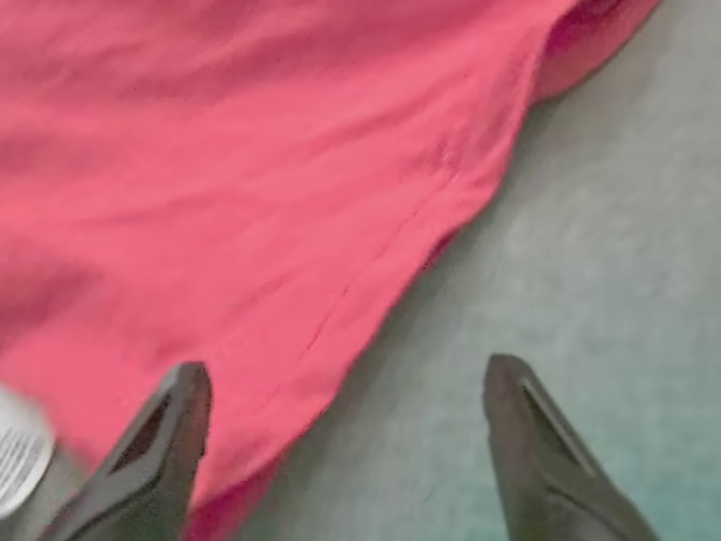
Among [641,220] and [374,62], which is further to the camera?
[374,62]

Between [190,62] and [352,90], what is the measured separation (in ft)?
0.16

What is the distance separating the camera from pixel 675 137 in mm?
159

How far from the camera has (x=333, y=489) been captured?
0.409ft

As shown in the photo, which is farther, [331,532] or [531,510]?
[331,532]

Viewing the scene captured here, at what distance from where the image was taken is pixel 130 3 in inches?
8.16

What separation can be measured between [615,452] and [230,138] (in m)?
0.13

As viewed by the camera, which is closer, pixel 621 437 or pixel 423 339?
pixel 621 437

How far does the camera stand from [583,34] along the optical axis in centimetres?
18.7

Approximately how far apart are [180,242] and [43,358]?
4.3 centimetres

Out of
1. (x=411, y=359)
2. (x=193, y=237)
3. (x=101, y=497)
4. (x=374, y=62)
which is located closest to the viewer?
(x=101, y=497)

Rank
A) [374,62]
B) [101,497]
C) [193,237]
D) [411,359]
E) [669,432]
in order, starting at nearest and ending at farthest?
[101,497] < [669,432] < [411,359] < [193,237] < [374,62]

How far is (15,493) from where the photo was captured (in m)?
0.14

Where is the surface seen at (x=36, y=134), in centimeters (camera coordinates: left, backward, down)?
(9.2, -19.2, -3.8)

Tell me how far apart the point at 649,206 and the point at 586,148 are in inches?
0.90

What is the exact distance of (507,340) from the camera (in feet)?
0.44

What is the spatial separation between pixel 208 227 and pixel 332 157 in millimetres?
37

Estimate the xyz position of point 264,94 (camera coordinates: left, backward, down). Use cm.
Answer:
(2.8, -19.9, -5.0)

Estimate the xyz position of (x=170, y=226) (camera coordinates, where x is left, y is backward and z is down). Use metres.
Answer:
(0.048, -0.170, -0.011)

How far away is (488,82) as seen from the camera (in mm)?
174

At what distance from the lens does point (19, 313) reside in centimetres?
16.3

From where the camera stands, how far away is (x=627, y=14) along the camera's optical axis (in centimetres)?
19.2
